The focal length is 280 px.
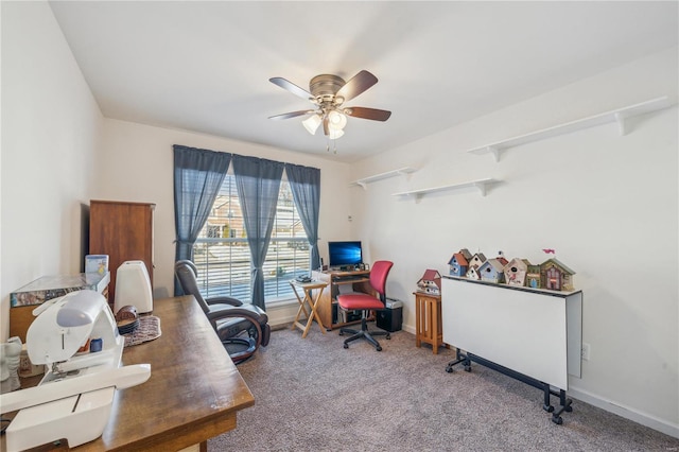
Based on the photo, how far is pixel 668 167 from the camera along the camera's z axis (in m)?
1.90

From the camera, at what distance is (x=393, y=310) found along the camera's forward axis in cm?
365

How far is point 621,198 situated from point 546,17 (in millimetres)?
1438

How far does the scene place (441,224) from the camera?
132 inches

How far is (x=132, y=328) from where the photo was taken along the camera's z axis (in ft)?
5.25

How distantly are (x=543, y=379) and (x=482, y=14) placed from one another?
8.37 ft

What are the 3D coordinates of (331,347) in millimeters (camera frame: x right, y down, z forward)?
(-92, 1400, 3203)

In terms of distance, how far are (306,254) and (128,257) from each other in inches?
93.6

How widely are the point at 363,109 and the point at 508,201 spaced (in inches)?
67.3

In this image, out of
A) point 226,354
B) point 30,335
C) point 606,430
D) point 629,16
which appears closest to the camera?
point 30,335

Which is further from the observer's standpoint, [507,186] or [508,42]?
[507,186]

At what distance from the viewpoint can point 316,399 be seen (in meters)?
2.23

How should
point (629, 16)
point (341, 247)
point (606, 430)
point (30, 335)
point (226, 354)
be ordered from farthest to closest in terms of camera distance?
point (341, 247)
point (606, 430)
point (629, 16)
point (226, 354)
point (30, 335)

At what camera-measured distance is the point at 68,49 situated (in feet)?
5.94

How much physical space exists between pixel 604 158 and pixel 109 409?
10.6ft

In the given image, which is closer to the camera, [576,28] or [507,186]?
[576,28]

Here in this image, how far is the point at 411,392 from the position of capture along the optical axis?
2338 mm

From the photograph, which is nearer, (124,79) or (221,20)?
(221,20)

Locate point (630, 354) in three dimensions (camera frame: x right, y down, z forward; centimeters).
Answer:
(212, 94, 203)

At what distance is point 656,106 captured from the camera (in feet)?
6.17

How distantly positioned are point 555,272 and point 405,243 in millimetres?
1799

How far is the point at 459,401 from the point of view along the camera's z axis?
2215mm

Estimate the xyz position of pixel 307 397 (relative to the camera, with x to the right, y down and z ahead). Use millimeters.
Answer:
(-263, 1390, 2256)
